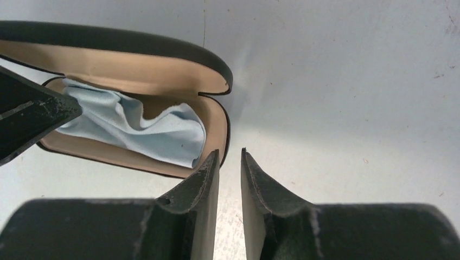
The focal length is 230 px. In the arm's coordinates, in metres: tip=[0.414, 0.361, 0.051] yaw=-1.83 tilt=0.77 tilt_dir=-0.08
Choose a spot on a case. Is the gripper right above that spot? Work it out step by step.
Case: at (165, 71)
Spot straight below the gripper: (237, 145)
Gap right in the picture ~ -0.044 m
Gap up in the picture ~ 0.053 m
Picture right, in the arm's axes = (cos(yaw), sin(yaw)) = (cos(-1.83), sin(-1.83)) = (-0.256, -0.967)
Picture up, in the arm's axes = (-sin(yaw), cos(yaw)) = (0.967, -0.256)
Move = gap right * picture right + gap up * picture up = -0.044 * (-0.256, -0.967) + 0.053 * (0.967, -0.256) = (0.063, 0.029) m
Goal = tip + move = (0.414, 0.361) + (0.063, 0.029) = (0.477, 0.390) m
Length of the move = sqrt(0.063**2 + 0.029**2) = 0.069 m
Lined up (within 0.02 m)? 0.069 >= 0.02, so no
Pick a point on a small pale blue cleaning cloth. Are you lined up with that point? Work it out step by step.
Small pale blue cleaning cloth: at (166, 137)
Spot straight below the gripper: (237, 145)
Gap right in the picture ~ -0.051 m
Gap up in the picture ~ 0.007 m
Picture right, in the arm's axes = (cos(yaw), sin(yaw)) = (cos(-1.83), sin(-1.83)) = (-0.256, -0.967)
Picture up, in the arm's axes = (-sin(yaw), cos(yaw)) = (0.967, -0.256)
Move = gap right * picture right + gap up * picture up = -0.051 * (-0.256, -0.967) + 0.007 * (0.967, -0.256) = (0.020, 0.048) m
Goal = tip + move = (0.414, 0.361) + (0.020, 0.048) = (0.434, 0.409) m
Length of the move = sqrt(0.020**2 + 0.048**2) = 0.052 m
Lined up (within 0.02 m)? 0.052 >= 0.02, so no
